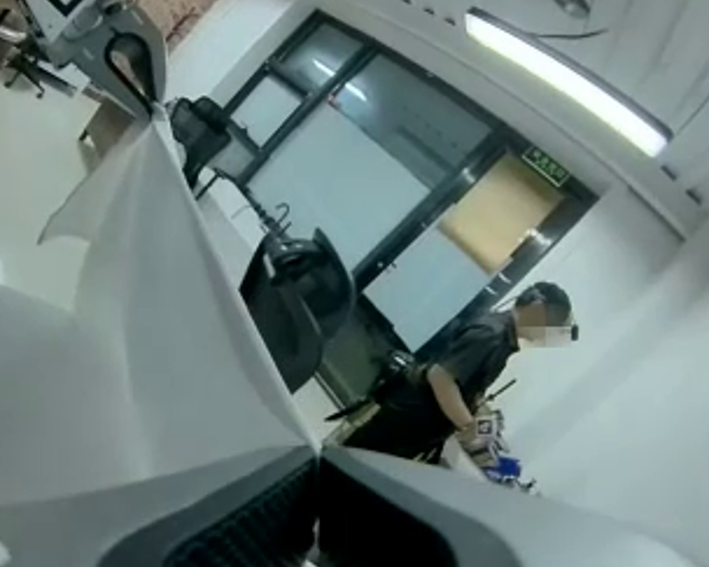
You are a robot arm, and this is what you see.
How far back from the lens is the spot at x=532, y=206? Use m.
2.53m
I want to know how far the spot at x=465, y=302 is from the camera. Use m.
2.64m
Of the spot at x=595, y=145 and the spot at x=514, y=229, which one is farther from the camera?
the spot at x=514, y=229
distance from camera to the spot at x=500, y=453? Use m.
1.23m
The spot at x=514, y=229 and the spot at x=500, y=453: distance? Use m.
1.82m
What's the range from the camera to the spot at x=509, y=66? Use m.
2.26m
